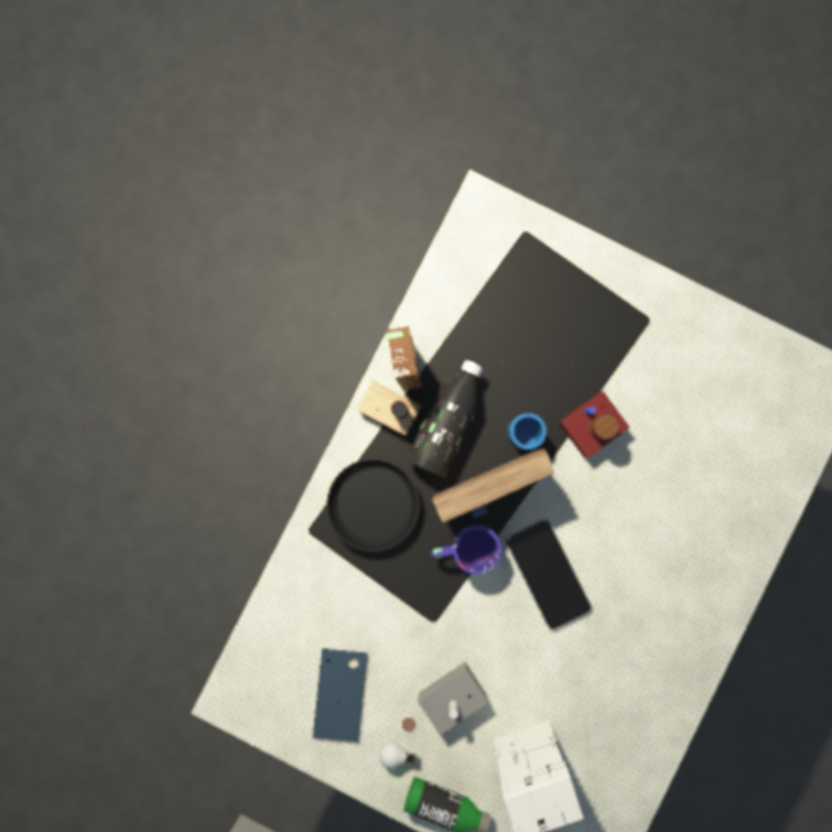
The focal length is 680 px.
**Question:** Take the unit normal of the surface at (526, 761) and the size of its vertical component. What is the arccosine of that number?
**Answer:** 90 deg

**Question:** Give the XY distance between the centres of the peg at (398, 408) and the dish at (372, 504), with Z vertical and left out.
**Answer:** 0.15 m

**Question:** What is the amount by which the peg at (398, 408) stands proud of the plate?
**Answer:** 0.04 m

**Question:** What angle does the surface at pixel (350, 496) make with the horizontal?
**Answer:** 1 deg

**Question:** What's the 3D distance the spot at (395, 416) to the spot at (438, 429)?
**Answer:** 0.07 m

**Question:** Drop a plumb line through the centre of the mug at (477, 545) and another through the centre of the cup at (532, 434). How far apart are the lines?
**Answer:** 0.19 m

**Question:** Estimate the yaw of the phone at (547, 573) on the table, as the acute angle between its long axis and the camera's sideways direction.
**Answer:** 64 deg

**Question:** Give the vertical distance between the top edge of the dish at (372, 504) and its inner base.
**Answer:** 0.02 m

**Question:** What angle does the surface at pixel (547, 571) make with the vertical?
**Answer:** 90 deg

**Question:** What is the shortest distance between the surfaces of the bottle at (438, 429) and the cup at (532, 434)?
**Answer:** 0.06 m

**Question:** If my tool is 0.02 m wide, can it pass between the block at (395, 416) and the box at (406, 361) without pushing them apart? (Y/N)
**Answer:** N

